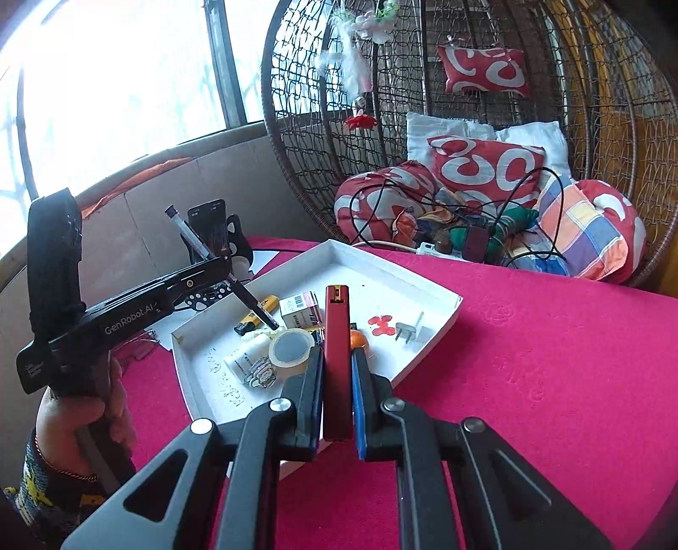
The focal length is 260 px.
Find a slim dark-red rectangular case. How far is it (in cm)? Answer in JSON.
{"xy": [337, 364], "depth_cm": 10.8}
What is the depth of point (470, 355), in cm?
25.7
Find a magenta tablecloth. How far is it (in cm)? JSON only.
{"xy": [551, 360], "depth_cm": 21.3}
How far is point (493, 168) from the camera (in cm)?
60.6
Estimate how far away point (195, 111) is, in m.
0.607
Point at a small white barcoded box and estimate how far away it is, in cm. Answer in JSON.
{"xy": [299, 314], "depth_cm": 32.1}
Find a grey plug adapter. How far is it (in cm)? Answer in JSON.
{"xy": [406, 331], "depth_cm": 28.5}
